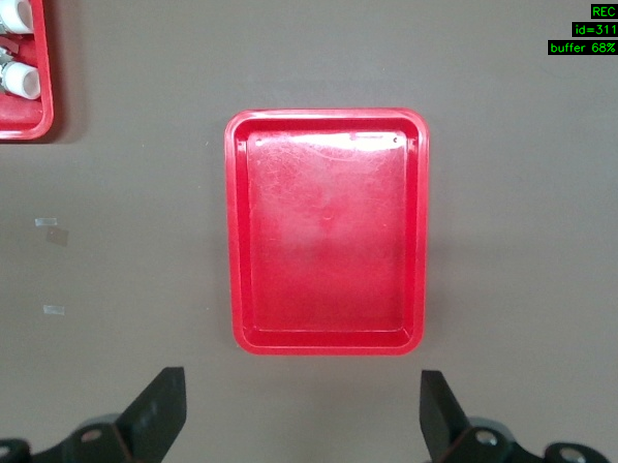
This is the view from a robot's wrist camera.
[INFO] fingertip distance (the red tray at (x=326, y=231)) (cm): 40.2
